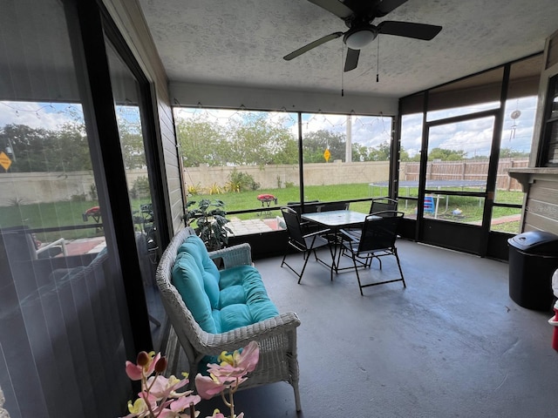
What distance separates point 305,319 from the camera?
2199 millimetres

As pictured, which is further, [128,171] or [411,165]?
[411,165]

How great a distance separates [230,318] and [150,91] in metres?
2.18

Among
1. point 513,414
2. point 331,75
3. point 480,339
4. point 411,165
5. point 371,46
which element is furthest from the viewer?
point 411,165

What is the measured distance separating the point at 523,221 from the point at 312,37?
329 cm

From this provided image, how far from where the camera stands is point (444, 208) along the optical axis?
384cm

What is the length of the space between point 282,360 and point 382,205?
8.73 ft

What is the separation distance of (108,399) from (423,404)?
1701 millimetres

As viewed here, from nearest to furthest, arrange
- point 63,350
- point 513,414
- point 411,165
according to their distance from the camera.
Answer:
1. point 63,350
2. point 513,414
3. point 411,165

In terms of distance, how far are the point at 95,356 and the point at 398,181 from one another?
4.79 m

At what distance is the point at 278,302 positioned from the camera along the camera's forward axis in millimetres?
2488

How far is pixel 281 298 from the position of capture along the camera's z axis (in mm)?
2576

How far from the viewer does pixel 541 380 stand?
1483 mm

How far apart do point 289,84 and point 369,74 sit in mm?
1118

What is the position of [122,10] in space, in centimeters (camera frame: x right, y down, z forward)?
(-93, -118, 136)

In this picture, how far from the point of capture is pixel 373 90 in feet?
12.5

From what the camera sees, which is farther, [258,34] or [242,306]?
[258,34]

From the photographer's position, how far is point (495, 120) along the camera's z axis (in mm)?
3166

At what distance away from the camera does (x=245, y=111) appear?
3.52 metres

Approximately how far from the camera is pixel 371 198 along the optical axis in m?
4.45

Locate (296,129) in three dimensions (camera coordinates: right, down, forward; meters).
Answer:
(0.28, -1.33, 3.81)

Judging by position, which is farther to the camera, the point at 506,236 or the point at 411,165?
the point at 411,165

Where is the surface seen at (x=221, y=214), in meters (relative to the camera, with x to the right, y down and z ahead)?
(-0.77, 0.08, 3.04)
